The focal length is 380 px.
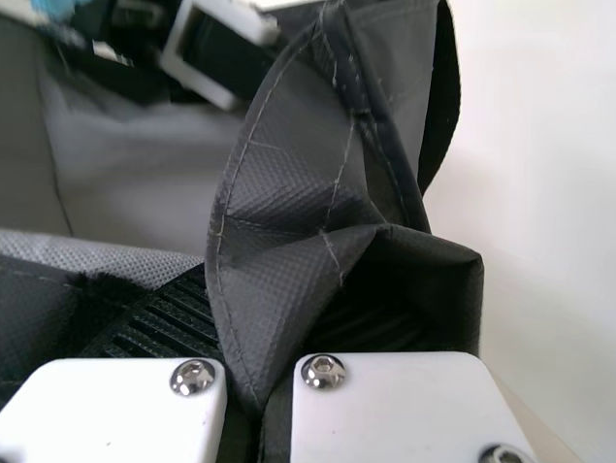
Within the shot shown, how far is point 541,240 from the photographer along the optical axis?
1.031 ft

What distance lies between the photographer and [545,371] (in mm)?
342

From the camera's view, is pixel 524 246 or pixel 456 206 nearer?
pixel 524 246

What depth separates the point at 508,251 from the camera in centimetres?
33.8

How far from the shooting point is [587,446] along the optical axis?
0.331 meters

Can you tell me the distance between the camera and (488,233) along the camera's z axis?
352mm

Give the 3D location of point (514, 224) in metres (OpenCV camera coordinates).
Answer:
(0.181, -0.006, 0.331)

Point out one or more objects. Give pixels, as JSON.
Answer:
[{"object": "dark cloth", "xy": [288, 232]}]

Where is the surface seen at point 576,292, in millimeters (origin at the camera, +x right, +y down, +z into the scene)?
(211, 48, 296)

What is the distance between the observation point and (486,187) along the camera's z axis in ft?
1.153

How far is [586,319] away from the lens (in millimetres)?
293

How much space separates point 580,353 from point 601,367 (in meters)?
0.016

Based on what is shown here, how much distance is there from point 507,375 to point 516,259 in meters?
0.134

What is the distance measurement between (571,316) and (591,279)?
0.035m

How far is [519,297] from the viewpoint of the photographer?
0.341m

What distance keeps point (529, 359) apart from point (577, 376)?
44mm
